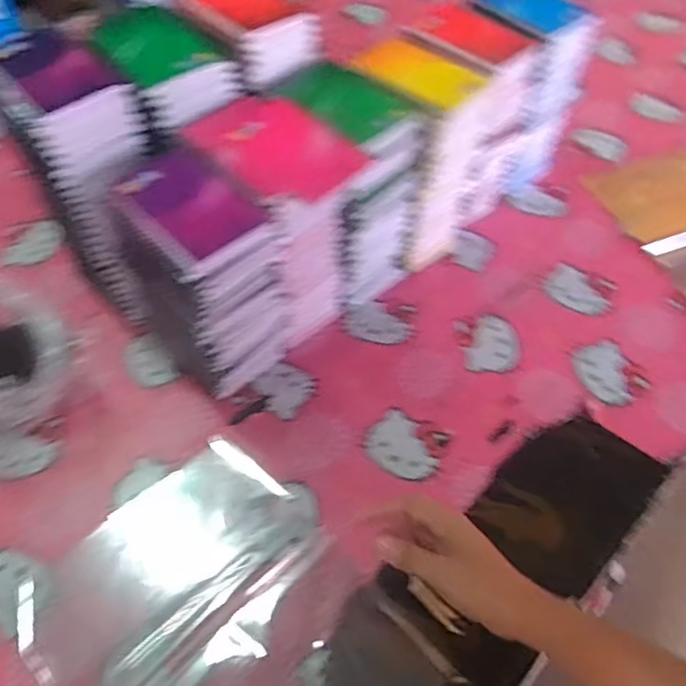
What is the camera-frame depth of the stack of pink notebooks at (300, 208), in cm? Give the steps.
Edges: (231, 103), (338, 315)
Actual span across the view ≈ 25.5 cm
Span in pixels = √((338 − 231)² + (315 − 103)²) = 237 px
Focal length ≈ 640 px
Distance = focal length × actual span / span in pixels = 640 × 25.5 / 237 = 68.9 cm
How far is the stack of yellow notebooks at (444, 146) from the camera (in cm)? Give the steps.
Edges: (388, 39), (448, 253)
Actual span across the view ≈ 26.4 cm
Span in pixels = √((448 − 388)² + (253 − 39)²) = 222 px
Distance = focal length × actual span / span in pixels = 640 × 26.4 / 222 = 76.1 cm
